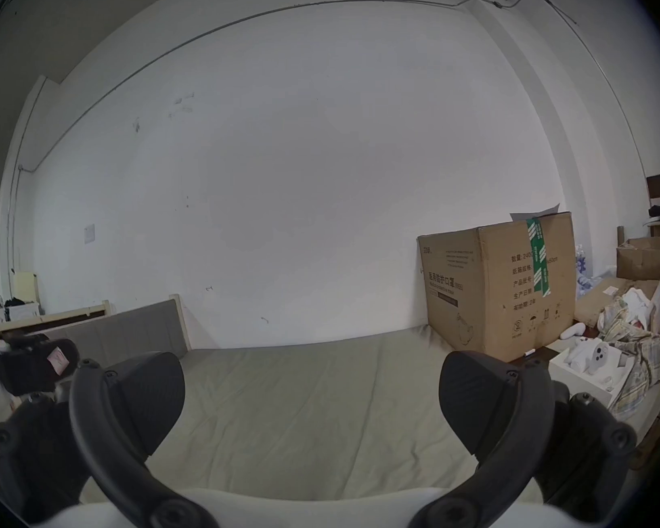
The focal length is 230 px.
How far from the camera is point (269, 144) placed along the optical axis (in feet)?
3.990

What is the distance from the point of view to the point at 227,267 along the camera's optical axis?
126.4 centimetres

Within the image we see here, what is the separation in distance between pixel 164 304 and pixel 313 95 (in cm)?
160.1

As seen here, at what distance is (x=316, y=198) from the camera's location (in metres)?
1.228

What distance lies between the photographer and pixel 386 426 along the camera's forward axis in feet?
1.694

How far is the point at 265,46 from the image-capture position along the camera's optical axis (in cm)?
116.3

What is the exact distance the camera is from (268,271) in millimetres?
1258

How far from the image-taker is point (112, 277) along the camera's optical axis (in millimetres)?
1300

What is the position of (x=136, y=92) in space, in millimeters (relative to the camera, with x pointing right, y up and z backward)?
(-1803, 1602, -1193)

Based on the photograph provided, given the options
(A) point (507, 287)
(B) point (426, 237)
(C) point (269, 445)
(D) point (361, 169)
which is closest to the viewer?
(C) point (269, 445)

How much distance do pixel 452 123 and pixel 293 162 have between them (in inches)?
41.53

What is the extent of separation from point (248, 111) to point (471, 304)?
1.606 metres

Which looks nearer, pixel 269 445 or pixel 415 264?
pixel 269 445

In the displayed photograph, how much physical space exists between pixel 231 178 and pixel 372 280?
1.023 meters

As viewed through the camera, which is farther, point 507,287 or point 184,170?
point 184,170

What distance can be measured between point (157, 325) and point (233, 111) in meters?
1.436

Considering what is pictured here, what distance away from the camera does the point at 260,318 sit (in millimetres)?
1273

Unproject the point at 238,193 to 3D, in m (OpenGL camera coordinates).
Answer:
(-0.537, 0.416, -1.238)

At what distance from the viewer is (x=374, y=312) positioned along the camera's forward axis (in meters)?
1.248

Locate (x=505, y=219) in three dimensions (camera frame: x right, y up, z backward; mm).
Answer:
(1130, 258, -1179)

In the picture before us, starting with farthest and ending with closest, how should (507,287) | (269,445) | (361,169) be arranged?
(361,169)
(507,287)
(269,445)

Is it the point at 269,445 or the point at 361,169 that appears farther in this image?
the point at 361,169

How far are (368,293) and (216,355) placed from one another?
3.086ft
